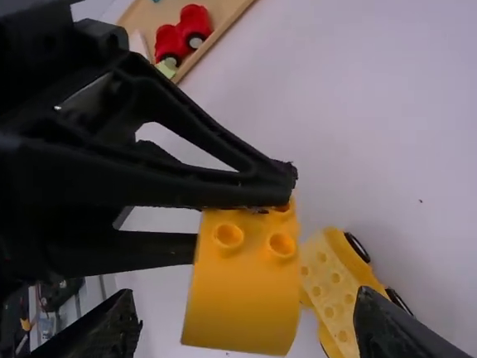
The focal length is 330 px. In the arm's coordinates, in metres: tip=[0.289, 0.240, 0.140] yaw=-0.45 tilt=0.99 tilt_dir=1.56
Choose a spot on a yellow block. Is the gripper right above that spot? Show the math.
Yellow block: at (243, 302)
Spot straight below the gripper: (246, 306)
Error right in the picture ≈ 0.002 m
Error up in the picture ≈ 0.001 m
Picture right, in the arm's axes = (cos(yaw), sin(yaw)) = (cos(-0.45), sin(-0.45)) = (0.900, -0.435)
Picture up, in the arm's axes = (-sin(yaw), cos(yaw)) = (0.435, 0.900)
Move = error right × picture right + error up × picture up = 0.002 × (0.900, -0.435) + 0.001 × (0.435, 0.900) = (0.002, 0.000) m
New position = tip + move = (0.289, 0.240) + (0.002, 0.000) = (0.291, 0.240) m
Length of the move = √(0.002² + 0.000²) = 0.002 m
Lined up (within 0.02 m)? 0.002 < 0.02, so yes
